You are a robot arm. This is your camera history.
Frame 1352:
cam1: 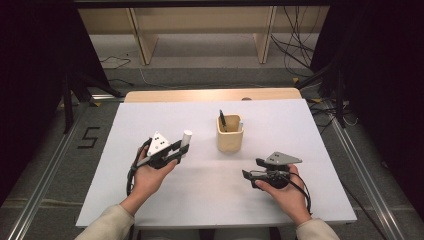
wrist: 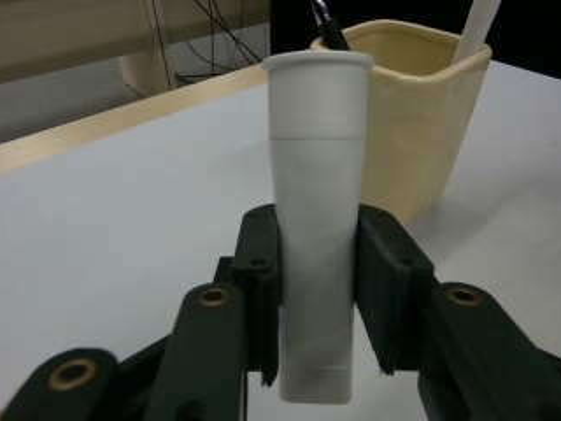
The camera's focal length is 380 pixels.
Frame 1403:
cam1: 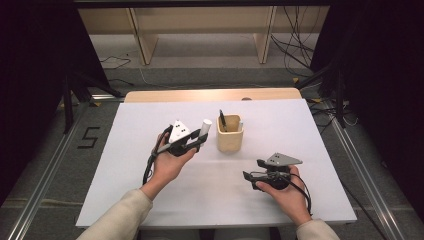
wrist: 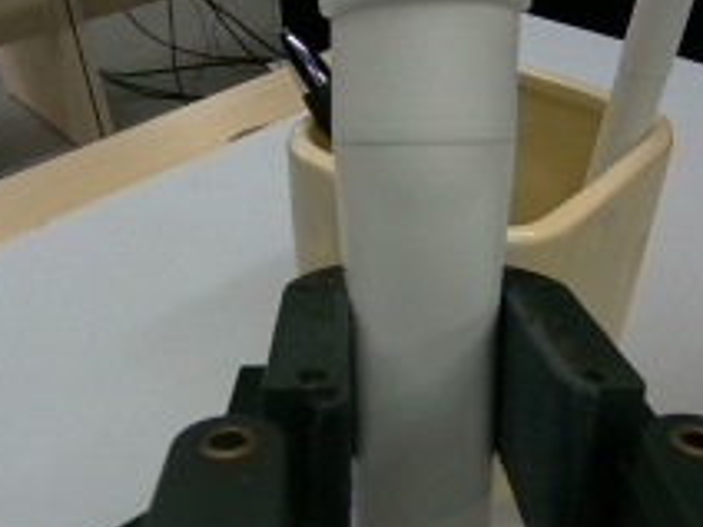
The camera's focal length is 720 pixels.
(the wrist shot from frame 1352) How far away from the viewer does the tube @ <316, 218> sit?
9.0 cm
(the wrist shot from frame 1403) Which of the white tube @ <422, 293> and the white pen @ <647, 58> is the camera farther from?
the white pen
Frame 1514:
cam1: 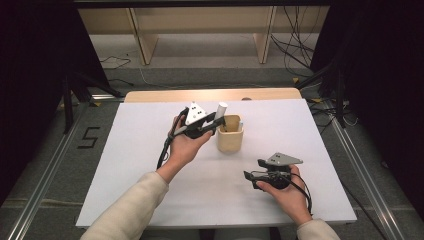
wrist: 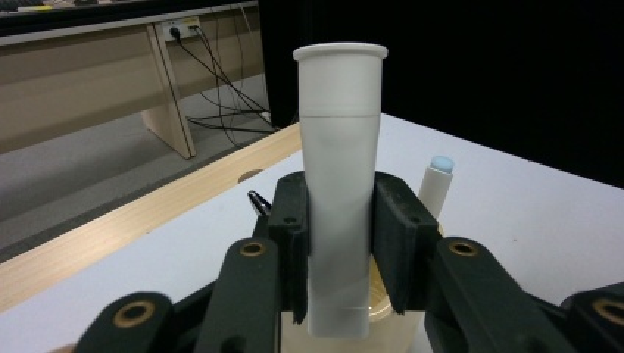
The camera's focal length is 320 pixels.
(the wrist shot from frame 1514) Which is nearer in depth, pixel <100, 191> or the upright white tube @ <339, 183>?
the upright white tube @ <339, 183>
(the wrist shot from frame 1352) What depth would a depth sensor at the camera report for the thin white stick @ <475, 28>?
20.3 cm
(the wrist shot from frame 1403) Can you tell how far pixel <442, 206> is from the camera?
8.8 cm
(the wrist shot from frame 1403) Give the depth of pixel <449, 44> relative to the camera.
8.3 cm
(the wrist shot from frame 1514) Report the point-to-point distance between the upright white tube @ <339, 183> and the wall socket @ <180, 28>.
163.1 cm
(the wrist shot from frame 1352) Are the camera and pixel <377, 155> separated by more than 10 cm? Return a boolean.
true
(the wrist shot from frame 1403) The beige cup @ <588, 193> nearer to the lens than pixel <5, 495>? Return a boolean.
true
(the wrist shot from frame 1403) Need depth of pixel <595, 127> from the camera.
21.0 cm
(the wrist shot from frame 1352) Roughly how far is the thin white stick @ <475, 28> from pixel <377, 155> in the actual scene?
8.5 cm
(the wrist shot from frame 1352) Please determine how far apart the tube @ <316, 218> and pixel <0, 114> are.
233.2 cm
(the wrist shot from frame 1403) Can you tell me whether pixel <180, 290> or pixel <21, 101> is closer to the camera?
pixel <180, 290>
